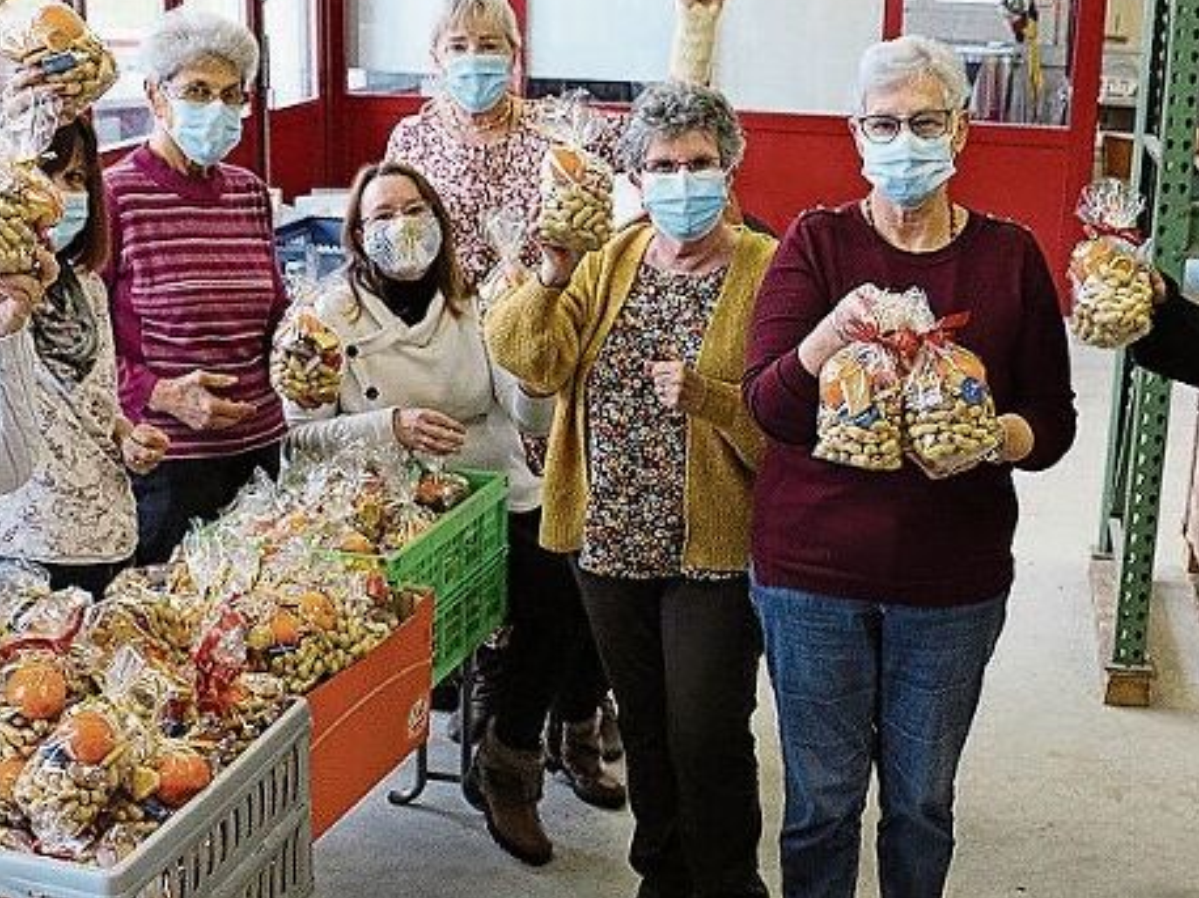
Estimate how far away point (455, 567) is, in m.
3.473
